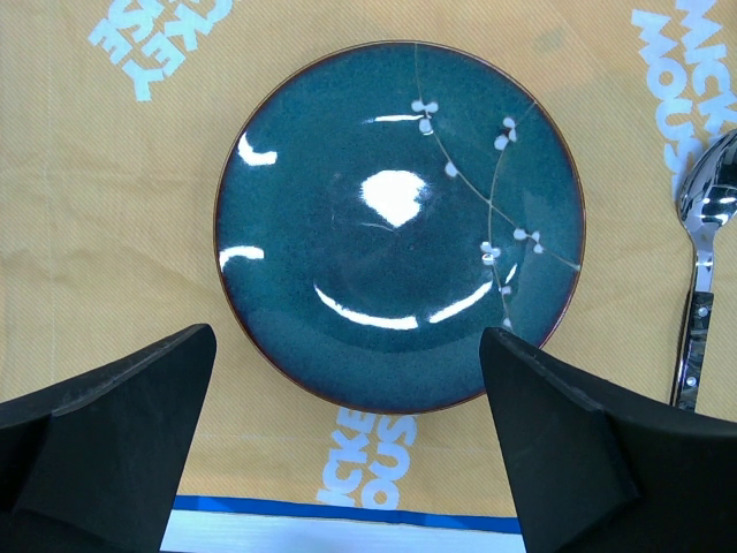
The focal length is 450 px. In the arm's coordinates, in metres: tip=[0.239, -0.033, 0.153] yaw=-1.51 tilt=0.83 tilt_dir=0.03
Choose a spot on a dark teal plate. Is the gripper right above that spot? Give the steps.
Dark teal plate: at (370, 258)
Going straight down, the gripper lands at: (349, 299)
Error right in the picture ~ 0.013 m
Error up in the picture ~ 0.025 m
Picture right, in the arm's axes = (cos(yaw), sin(yaw)) = (cos(-1.51), sin(-1.51)) = (0.061, -0.998)
Picture up, in the arm's axes = (-sin(yaw), cos(yaw)) = (0.998, 0.061)
Move = error right * picture right + error up * picture up = 0.013 * (0.061, -0.998) + 0.025 * (0.998, 0.061) = (0.026, -0.011) m
New position = tip + move = (0.239, -0.033) + (0.026, -0.011) = (0.265, -0.044) m
Length of the move = sqrt(0.026**2 + (-0.011)**2) = 0.028 m
Lined up (within 0.02 m)? 0.028 >= 0.02, so no
